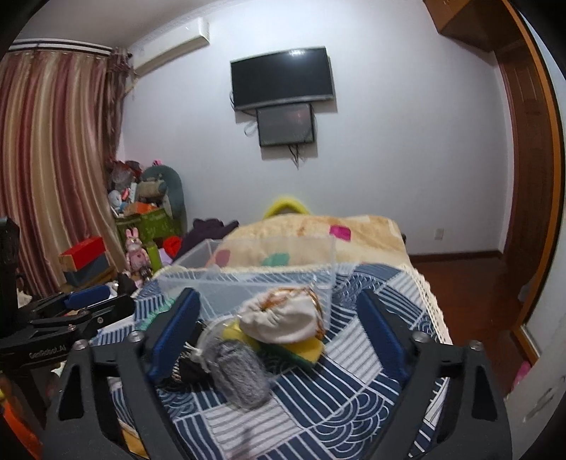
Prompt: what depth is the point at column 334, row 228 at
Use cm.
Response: I'd say 84.3 centimetres.

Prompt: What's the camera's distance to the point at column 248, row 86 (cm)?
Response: The camera is 133.4 centimetres from the point at column 248, row 86.

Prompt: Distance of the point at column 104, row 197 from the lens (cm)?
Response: 142.6 centimetres, roughly.

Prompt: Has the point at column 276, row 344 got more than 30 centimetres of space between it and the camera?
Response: no

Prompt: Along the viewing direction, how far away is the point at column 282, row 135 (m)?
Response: The depth is 1.420 metres.

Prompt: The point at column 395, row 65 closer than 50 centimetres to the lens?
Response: no

